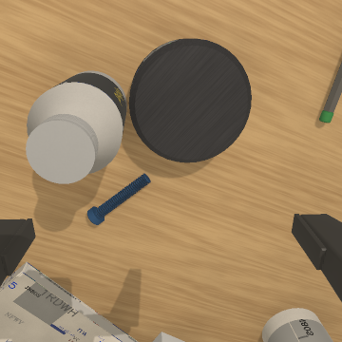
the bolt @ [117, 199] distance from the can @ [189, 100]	104 mm.
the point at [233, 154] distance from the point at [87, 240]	153 mm.
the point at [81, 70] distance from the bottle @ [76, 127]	113 mm.
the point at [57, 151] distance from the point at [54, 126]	11 mm.
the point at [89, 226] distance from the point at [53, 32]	160 mm.
